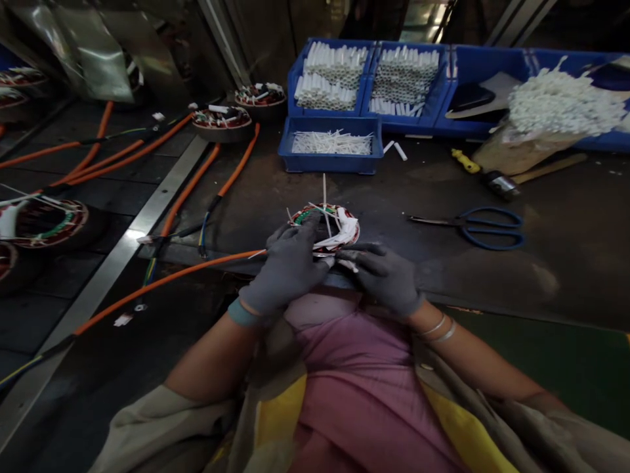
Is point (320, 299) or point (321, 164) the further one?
point (320, 299)

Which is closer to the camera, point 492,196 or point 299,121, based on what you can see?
point 492,196

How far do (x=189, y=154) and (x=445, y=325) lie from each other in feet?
2.141

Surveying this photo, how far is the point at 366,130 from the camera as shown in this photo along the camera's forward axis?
0.448m

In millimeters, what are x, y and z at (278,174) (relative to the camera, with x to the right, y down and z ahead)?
(-76, -177, 448)

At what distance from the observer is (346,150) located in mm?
432

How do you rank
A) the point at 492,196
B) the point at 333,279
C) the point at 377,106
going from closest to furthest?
1. the point at 333,279
2. the point at 492,196
3. the point at 377,106

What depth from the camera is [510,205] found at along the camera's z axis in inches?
14.96

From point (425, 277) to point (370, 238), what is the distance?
0.125 meters

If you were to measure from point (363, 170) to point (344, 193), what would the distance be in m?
0.071

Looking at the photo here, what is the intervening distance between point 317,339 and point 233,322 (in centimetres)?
19.3

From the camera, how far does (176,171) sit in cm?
46.7

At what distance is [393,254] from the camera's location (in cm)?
27.0

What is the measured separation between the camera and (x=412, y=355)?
0.310 m

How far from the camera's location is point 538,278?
31.8 centimetres

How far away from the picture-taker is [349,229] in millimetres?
309

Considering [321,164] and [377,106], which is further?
[377,106]

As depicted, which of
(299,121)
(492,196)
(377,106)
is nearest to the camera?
(492,196)

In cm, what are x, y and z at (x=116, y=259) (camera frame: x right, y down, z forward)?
(-35.1, 5.3, 39.5)

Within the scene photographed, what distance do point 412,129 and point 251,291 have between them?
0.512 metres

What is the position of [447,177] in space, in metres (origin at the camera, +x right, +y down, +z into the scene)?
(0.274, -0.160, 0.403)

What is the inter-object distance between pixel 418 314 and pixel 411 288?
0.050 meters

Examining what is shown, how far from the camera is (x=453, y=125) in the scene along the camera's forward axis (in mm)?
400
